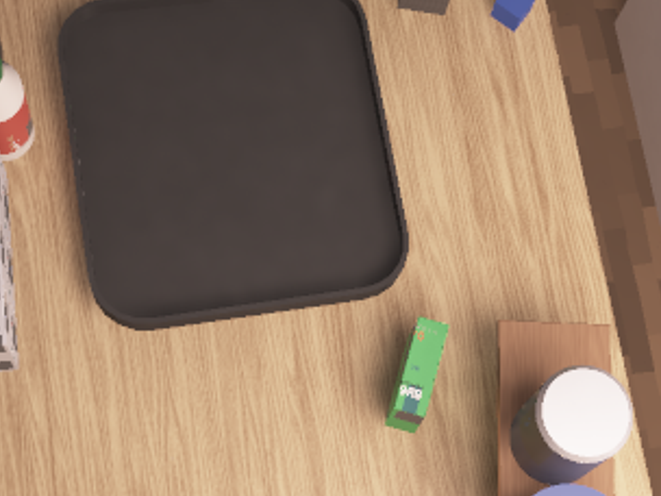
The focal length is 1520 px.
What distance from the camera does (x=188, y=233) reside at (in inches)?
52.14

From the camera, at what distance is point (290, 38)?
1.390 metres

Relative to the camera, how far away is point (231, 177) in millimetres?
1344

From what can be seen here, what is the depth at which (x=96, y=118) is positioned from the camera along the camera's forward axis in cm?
135.1

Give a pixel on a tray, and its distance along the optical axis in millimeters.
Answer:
(229, 153), 1351 millimeters

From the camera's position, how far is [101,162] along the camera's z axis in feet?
4.391

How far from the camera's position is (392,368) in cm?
130.4

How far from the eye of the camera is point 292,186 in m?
1.346

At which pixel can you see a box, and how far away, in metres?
[416, 375], 1.231 metres

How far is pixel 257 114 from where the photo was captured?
1364mm
